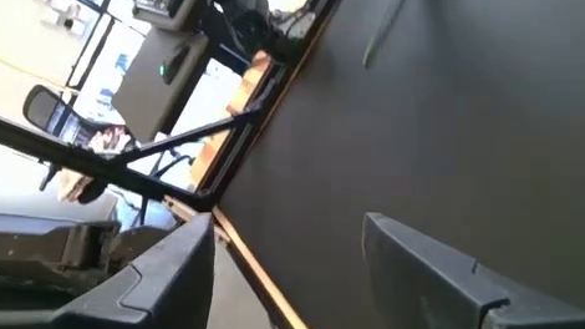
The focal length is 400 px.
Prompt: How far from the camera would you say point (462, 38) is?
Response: ~55.3 centimetres.

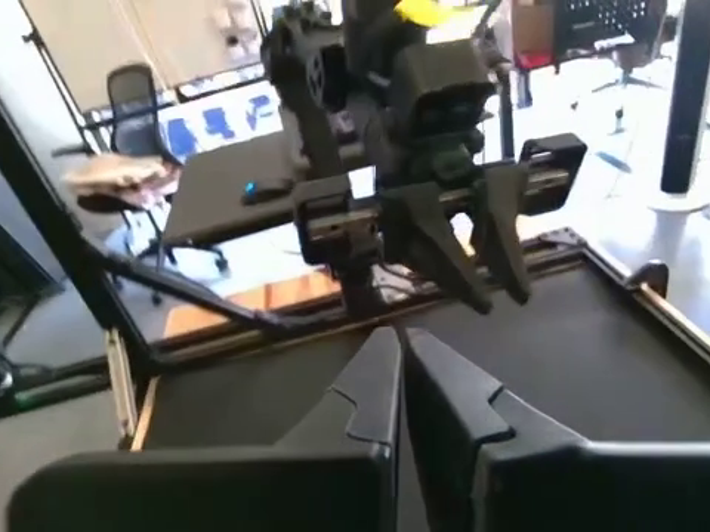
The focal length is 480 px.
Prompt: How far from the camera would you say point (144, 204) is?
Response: ~253.8 centimetres.

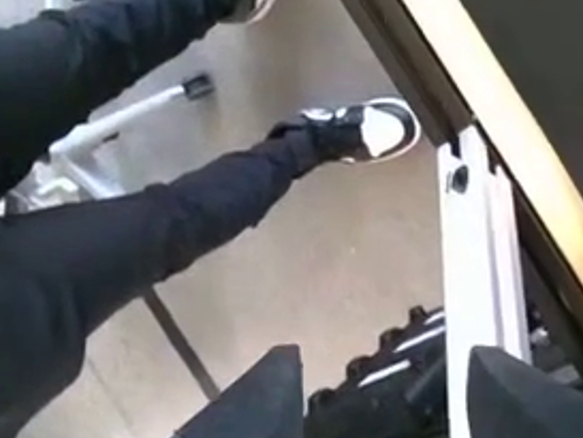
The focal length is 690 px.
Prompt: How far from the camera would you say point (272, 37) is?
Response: ~141.3 centimetres.

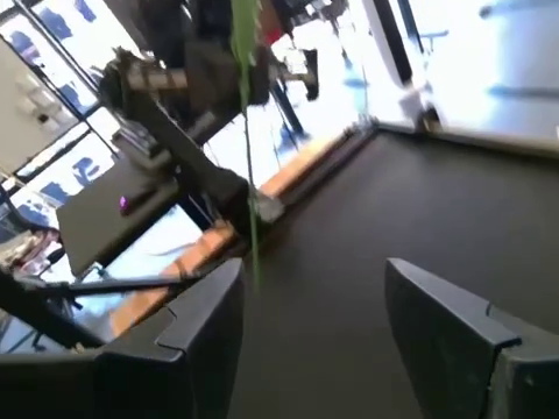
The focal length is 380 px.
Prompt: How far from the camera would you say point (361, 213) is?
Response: ~70.2 centimetres.

